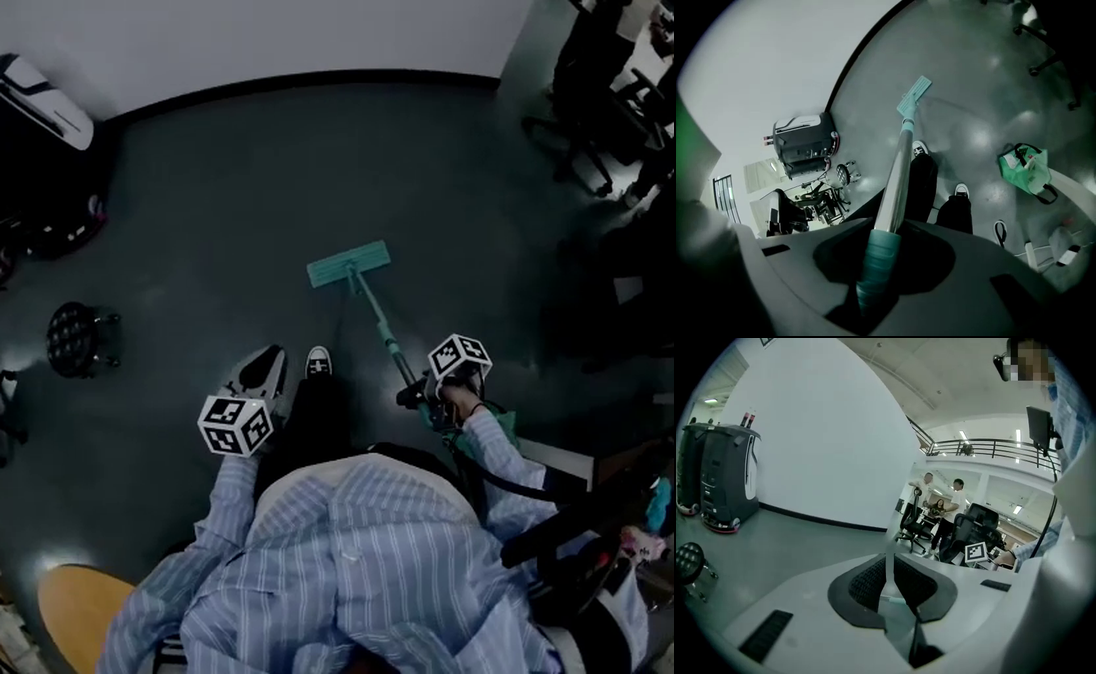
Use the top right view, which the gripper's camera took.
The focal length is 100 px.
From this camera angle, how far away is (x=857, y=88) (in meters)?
1.062

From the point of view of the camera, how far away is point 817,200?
5.667ft

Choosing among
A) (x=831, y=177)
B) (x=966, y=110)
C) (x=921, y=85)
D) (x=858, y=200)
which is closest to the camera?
(x=966, y=110)

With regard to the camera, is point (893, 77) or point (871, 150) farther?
point (871, 150)

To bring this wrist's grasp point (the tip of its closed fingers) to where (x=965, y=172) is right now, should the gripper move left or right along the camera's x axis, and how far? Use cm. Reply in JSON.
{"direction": "right", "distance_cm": 57.2}

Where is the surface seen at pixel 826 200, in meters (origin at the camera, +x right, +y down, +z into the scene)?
(-1.273, 0.683, 1.841)

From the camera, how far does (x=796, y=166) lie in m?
1.672

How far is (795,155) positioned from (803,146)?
19.8 cm

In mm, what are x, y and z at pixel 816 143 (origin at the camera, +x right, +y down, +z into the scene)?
(-1114, -399, 1352)

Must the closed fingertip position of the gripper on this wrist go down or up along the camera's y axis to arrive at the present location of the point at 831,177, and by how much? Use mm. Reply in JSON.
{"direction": "down", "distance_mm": 195}

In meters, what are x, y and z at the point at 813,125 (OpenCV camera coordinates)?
(-1.190, -0.706, 1.344)

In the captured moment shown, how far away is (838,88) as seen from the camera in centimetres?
130.3

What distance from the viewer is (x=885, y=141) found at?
3.285 feet

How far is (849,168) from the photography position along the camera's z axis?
1603 mm

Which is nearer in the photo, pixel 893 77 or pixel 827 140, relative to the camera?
pixel 893 77

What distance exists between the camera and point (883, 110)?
0.916 m

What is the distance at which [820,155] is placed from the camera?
5.409ft

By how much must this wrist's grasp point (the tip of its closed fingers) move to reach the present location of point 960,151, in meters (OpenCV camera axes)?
(0.523, -0.170, 0.490)

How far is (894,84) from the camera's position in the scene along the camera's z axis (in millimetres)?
758

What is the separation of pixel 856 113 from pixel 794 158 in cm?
122.1

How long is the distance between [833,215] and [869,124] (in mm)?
1881

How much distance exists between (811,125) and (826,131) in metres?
0.272

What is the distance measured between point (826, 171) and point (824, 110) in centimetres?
142.9

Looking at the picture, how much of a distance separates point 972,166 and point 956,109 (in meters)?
0.409

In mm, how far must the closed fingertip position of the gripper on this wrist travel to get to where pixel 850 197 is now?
2029

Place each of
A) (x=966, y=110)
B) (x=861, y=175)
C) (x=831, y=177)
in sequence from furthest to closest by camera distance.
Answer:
1. (x=831, y=177)
2. (x=861, y=175)
3. (x=966, y=110)

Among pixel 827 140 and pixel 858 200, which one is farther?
pixel 858 200
